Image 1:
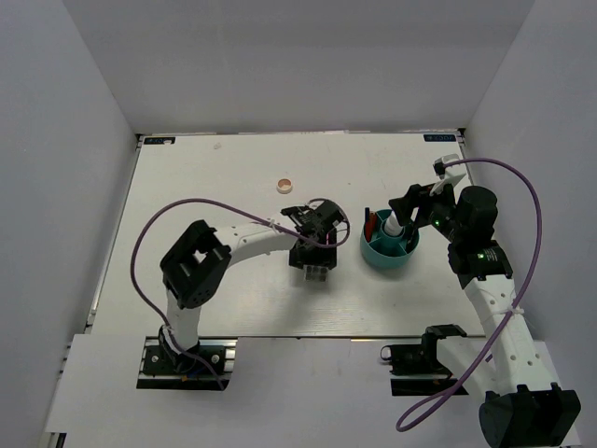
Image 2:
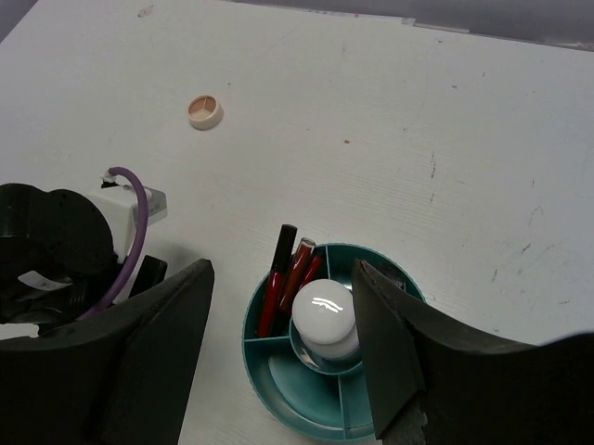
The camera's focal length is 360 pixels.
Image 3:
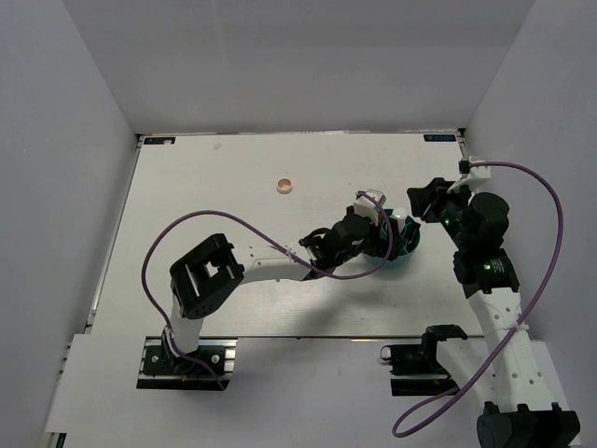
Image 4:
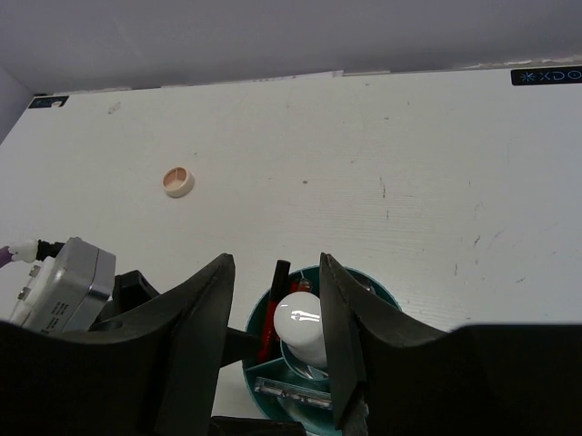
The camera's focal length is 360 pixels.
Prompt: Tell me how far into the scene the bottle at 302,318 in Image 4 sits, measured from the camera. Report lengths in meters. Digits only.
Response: 0.226

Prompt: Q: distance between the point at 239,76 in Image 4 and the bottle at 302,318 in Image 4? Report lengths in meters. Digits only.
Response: 0.588

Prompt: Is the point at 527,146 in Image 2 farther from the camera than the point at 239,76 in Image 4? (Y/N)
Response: N.

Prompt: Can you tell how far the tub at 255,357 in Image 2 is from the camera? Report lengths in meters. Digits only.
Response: 0.303

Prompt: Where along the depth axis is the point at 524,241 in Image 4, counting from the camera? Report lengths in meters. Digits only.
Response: 0.396

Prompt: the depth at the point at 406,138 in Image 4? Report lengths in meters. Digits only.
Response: 0.505

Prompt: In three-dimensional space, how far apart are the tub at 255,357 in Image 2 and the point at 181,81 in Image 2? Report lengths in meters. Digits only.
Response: 0.443

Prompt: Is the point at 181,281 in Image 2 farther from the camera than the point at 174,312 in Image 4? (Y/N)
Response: Y.

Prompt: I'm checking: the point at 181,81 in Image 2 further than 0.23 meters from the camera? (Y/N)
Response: Y.

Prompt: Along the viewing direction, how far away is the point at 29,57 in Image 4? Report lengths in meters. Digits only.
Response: 0.760

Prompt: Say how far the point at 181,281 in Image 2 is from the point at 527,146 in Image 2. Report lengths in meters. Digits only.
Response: 0.440

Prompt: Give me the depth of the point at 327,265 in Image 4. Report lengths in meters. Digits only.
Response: 0.129

